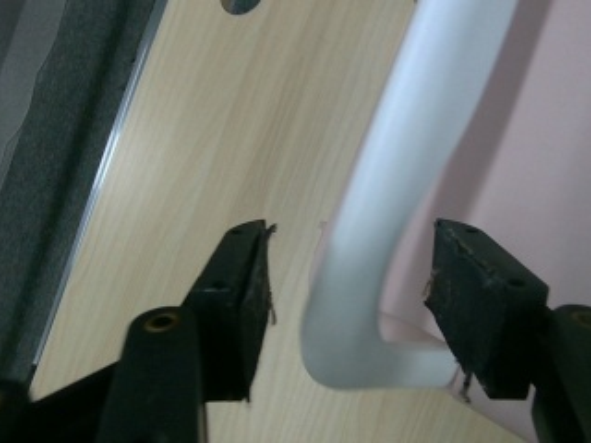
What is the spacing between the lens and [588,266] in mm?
265

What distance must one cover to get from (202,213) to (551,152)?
11.78 inches

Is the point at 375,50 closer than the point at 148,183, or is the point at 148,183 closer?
the point at 375,50

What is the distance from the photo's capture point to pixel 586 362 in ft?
0.187

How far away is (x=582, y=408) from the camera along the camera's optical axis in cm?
5.3

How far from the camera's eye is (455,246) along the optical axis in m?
0.092

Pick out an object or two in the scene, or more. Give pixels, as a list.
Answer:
- white handle [390, 213]

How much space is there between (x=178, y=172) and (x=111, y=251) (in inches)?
4.29

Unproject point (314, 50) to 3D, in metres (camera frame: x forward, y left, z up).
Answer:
(0.367, -0.018, 0.157)

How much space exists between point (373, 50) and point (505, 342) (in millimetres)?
326

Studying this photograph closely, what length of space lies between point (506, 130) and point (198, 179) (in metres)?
0.274

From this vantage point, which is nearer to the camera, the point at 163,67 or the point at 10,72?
the point at 163,67

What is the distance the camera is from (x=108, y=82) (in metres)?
1.263

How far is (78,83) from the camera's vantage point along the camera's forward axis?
129.7 centimetres

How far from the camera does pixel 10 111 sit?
137.0cm

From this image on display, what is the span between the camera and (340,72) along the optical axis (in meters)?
0.356

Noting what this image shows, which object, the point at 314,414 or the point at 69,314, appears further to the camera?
the point at 69,314

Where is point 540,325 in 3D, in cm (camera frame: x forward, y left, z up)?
(7.1, -4.5, -1.9)
